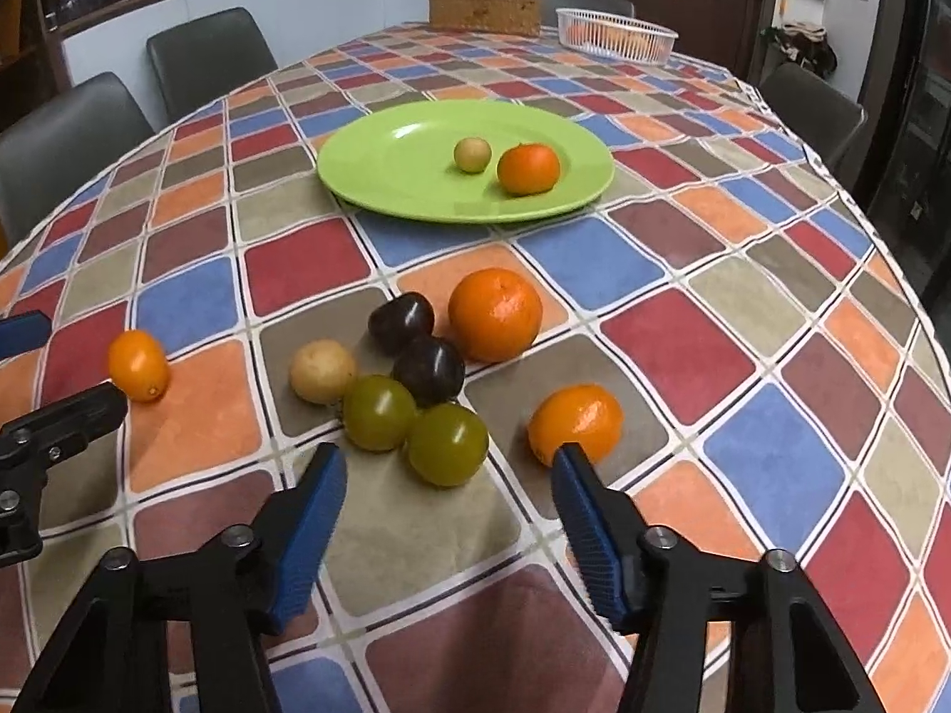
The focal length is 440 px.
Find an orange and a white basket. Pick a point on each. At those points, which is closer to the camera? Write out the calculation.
Orange: at (495, 309), depth ~ 17.4 cm
White basket: at (606, 36), depth ~ 66.7 cm
Comparison: 17.4 < 66.7
Closer to the camera: orange
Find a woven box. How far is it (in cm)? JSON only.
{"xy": [495, 13], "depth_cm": 78.7}
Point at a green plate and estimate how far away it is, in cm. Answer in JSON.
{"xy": [392, 161], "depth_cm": 31.9}
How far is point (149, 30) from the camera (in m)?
0.71
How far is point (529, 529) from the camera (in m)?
0.14
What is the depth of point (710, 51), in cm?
167.2
